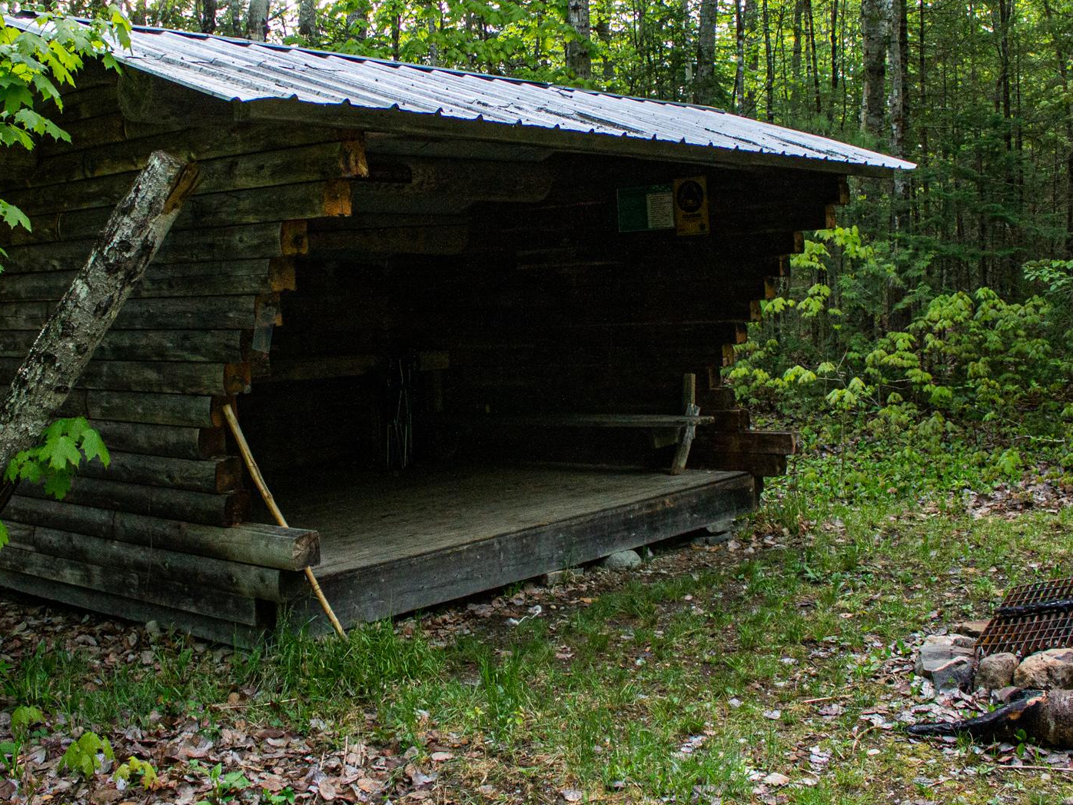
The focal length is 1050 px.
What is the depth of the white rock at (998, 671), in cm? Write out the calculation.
Opposite edges: (974, 671), (1015, 671)
True span: about 18.0 cm
Apparent span = 1015 - 974 = 41 px
Distance from the camera = focal length * true span / apparent span = 1050 * 18.0 / 41 = 461.0 cm
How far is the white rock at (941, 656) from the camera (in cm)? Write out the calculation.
Opposite edges: (915, 665), (975, 639)
True span: about 31.2 cm
Apparent span = sqrt((975 - 915)^2 + (665 - 639)^2) = 65 px
Distance from the camera = focal length * true span / apparent span = 1050 * 31.2 / 65 = 504.0 cm
